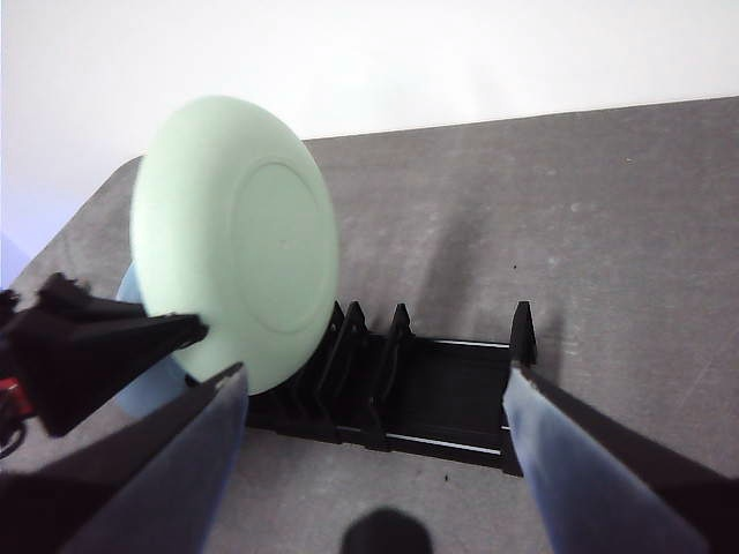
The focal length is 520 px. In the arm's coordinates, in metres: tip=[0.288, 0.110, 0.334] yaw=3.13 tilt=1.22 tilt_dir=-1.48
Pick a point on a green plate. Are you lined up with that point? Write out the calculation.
Green plate: pixel (237, 248)
Spot straight below the gripper: below the picture
Error right in the picture: about -0.114 m
Error up in the picture: about 0.179 m
Picture right, in the arm's axes = (cos(yaw), sin(yaw)) = (cos(3.13), sin(3.13)) = (-1.000, 0.012)
Picture up, in the arm's axes = (-sin(yaw), cos(yaw)) = (-0.012, -1.000)
Move = error right * picture right + error up * picture up = -0.114 * (-1.000, 0.012) + 0.179 * (-0.012, -1.000) = (0.112, -0.180) m
New position = tip + move = (0.288, 0.110) + (0.112, -0.180) = (0.400, -0.070) m
Distance to move = sqrt(0.112^2 + (-0.180)^2) = 0.212 m
Lined up (within 0.02 m)? 0.212 >= 0.02, so no
